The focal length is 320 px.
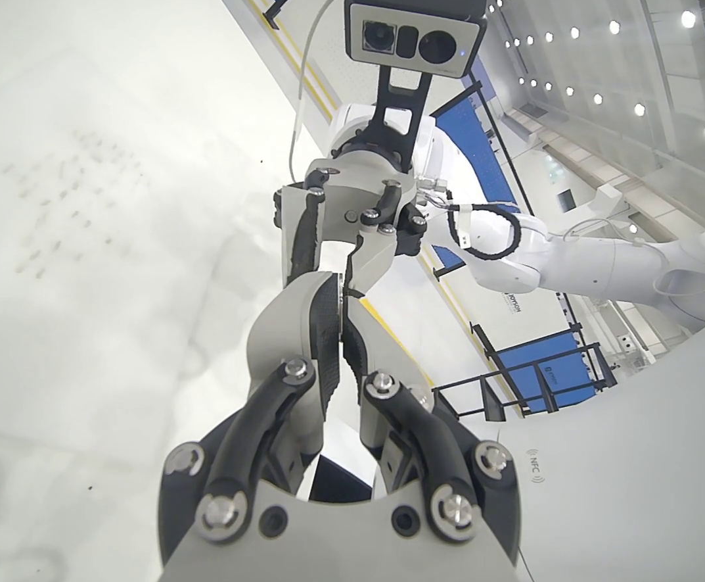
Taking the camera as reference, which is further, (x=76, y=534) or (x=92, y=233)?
(x=92, y=233)

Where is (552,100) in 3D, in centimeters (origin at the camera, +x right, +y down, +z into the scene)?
(385.1, -365.3, 599.3)

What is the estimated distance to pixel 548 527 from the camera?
0.31 meters

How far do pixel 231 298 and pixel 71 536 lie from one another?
212 mm

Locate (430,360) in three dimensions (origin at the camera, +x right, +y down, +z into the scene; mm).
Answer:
(677, 597, 2707)

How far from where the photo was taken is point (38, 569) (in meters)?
0.14

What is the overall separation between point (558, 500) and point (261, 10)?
3.56 metres

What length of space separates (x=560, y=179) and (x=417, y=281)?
3932 mm

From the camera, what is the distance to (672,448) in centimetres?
27.6

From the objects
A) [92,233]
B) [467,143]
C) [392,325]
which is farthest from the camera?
[467,143]

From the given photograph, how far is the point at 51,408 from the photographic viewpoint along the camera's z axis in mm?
169

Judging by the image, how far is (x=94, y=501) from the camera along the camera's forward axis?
168mm

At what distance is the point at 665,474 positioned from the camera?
0.27 metres

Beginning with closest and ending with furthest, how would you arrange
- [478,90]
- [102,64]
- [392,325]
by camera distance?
[102,64]
[392,325]
[478,90]

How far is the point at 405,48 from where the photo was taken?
161mm

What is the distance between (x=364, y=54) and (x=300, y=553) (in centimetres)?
20.9

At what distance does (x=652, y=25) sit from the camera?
12.356 feet

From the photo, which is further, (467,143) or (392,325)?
(467,143)

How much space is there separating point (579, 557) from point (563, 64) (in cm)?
756.5

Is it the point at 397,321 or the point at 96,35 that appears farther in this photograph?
the point at 397,321

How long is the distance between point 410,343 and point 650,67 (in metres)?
5.37

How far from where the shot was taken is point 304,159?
593mm

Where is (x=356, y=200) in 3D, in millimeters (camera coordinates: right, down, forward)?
(3, -58, 203)
